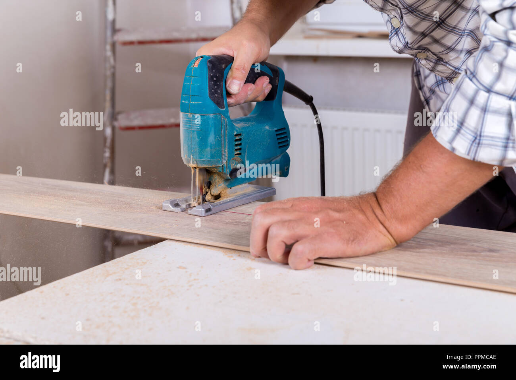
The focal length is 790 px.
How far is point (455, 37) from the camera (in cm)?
109.1
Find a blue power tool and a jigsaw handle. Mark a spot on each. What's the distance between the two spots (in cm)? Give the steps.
Blue power tool: pixel (230, 137), depth ≈ 103.1 cm
Jigsaw handle: pixel (254, 74), depth ≈ 107.4 cm
Gap across the image ≈ 9.4 cm
Depth gap = 107.4 − 103.1 = 4.3 cm
Straight-line distance = √(gap across the image² + depth gap²) = √(9.4² + 4.3²) = 10.3 cm
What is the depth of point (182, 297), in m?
0.80
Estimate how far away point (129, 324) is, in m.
0.76
